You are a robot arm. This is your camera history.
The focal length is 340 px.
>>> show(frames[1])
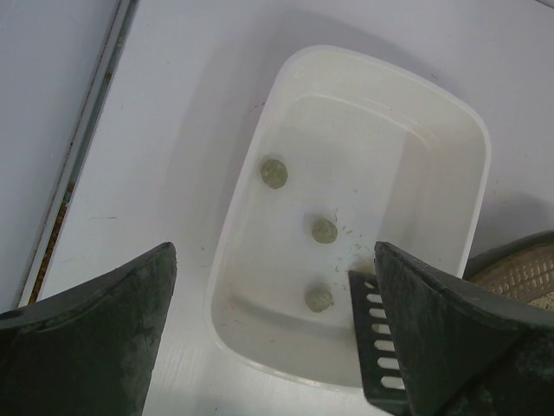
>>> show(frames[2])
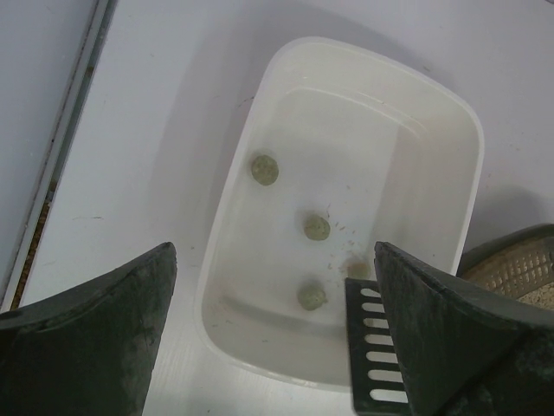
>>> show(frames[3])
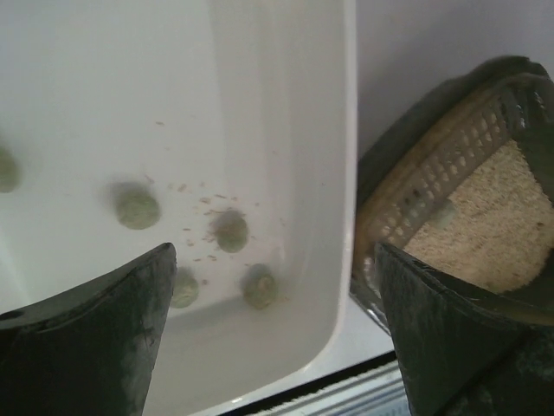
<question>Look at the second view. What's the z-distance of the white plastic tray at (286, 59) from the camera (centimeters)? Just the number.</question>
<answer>35.3</answer>
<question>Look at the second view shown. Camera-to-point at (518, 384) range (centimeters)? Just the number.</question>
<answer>6.2</answer>
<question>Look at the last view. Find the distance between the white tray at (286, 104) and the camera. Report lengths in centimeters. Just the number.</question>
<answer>28.1</answer>
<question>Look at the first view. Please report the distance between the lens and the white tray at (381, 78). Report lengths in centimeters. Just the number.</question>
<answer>39.3</answer>
